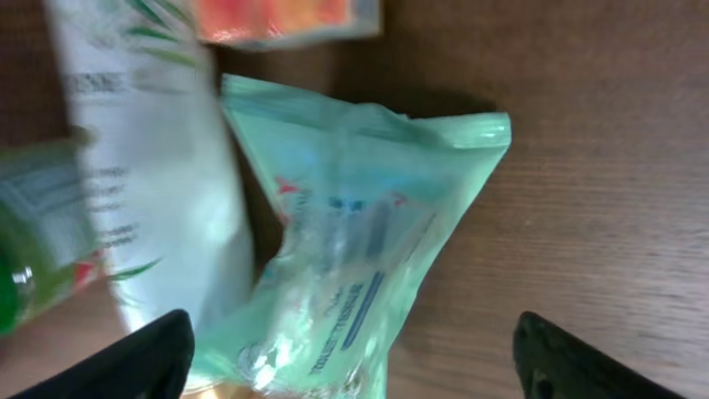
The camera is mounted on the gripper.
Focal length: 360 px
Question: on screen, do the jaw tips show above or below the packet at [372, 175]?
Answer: Below

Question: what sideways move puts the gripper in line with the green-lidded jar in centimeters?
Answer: 11.3 centimeters left

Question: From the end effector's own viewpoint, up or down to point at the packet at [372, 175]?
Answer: Up

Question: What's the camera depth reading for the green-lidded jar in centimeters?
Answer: 13.4 centimeters

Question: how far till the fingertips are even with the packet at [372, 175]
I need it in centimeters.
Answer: 2.2 centimeters

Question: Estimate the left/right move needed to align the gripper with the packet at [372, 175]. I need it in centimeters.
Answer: 0.6 centimeters right

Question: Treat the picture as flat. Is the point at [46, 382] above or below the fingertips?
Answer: Below

